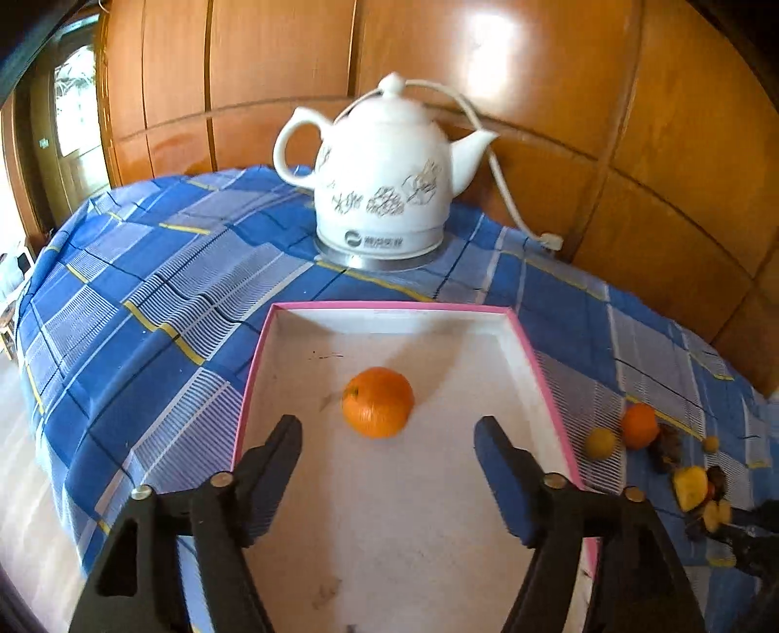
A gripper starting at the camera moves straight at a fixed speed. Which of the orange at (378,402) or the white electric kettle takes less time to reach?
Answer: the orange
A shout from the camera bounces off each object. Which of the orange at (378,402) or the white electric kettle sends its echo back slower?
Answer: the white electric kettle
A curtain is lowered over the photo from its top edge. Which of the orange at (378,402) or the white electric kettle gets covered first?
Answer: the white electric kettle
